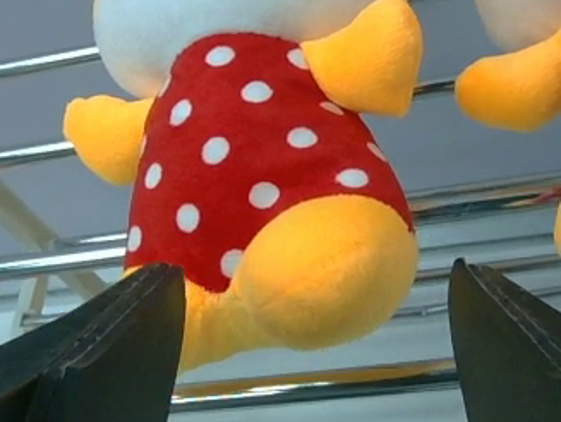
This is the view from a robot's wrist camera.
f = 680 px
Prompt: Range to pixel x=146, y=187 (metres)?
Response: 0.200

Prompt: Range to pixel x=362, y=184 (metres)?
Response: 0.174

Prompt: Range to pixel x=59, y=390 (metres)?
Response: 0.085

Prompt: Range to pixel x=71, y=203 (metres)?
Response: 0.603

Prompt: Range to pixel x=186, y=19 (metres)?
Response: 0.209

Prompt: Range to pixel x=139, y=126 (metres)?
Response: 0.231

